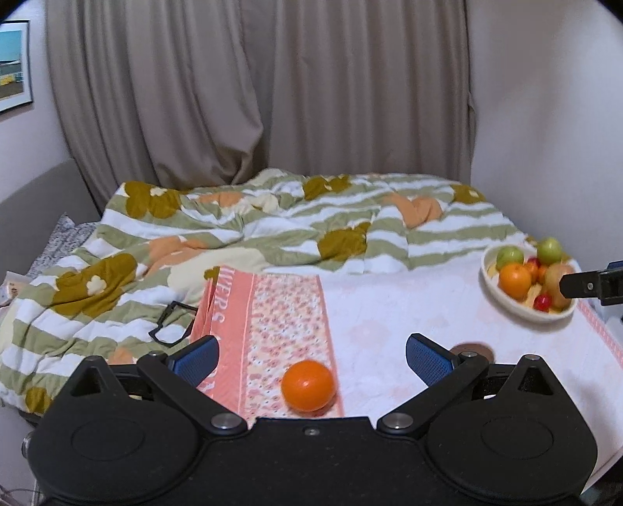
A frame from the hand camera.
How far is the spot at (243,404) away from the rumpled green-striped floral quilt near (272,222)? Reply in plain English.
They're about 0.737 m apart.

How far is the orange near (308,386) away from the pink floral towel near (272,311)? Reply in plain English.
They're about 0.166 m apart.

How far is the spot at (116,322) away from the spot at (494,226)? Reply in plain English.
They're about 1.264 m apart.

